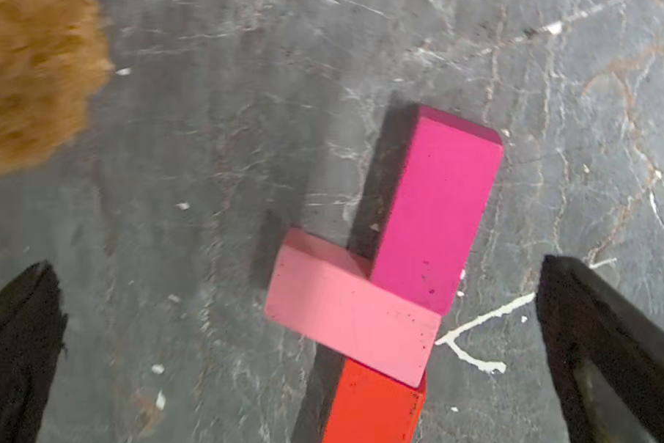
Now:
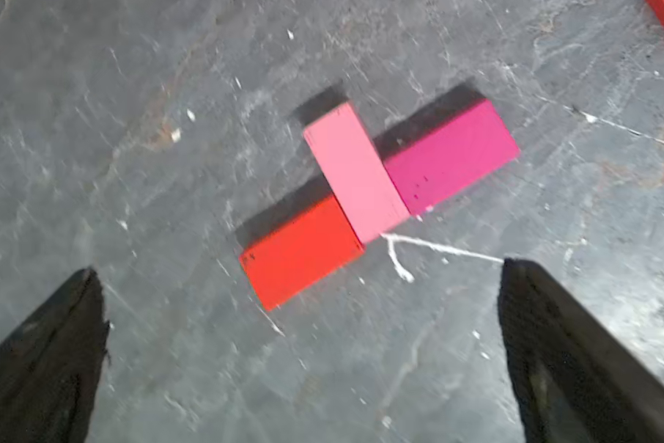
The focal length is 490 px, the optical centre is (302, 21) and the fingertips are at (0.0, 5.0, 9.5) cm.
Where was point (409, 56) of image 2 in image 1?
[312, 127]
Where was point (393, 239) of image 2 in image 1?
[451, 338]
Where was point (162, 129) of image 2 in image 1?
[143, 405]
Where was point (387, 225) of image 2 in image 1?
[428, 342]
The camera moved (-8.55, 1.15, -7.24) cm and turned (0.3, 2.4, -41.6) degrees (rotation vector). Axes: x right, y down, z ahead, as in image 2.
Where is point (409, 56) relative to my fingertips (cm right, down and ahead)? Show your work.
Match in image 1: (312, 127)
Lens distortion: small
Corrected for the turn = (312, 127) rotated by (-0.3, -2.4, 41.6) degrees = (219, 102)
Parallax in x = 219 - 409 = -190 px
Pixels from centre = 219 - 302 = -83 px
Depth = (focal length * move right - pixels from centre * move ahead) / parallax = (490 * (-8.55) - (-83) * (-7.24)) / (-190) = (-4189.5 - 600.92) / (-190) = -4790.42 / (-190) = 25.2 cm
Right of the camera = (x - centre x) * depth / focal length = (409 - 302) * 25.2 / 490 = 5.5 cm
Down from the camera = (y - centre y) * depth / focal length = (56 - 21) * 25.2 / 490 = 1.8 cm
Offset = (right, down, depth) - fingertips = (5.5, 1.8, 25.2) - (0.0, 5.0, 9.5) = (5.5, -3.2, 15.7) cm
Is that point where the fingertips would close? no
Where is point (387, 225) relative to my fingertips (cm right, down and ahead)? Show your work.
Match in image 1: (428, 342)
Lens distortion: small
Corrected for the turn = (428, 342) rotated by (-0.3, -2.4, 41.6) degrees = (163, 341)
Parallax in x = 163 - 387 = -224 px
Pixels from centre = 163 - 302 = -139 px
Depth = (focal length * move right - pixels from centre * move ahead) / parallax = (490 * (-8.55) - (-139) * (-7.24)) / (-224) = (-4189.5 - 1006.36) / (-224) = -5195.86 / (-224) = 23.2 cm
Right of the camera: about 4.0 cm
Down from the camera: about 9.0 cm
Offset = (right, down, depth) - fingertips = (4.0, 9.0, 23.2) - (0.0, 5.0, 9.5) = (4.0, 4.0, 13.7) cm
Is that point where the fingertips would close? no
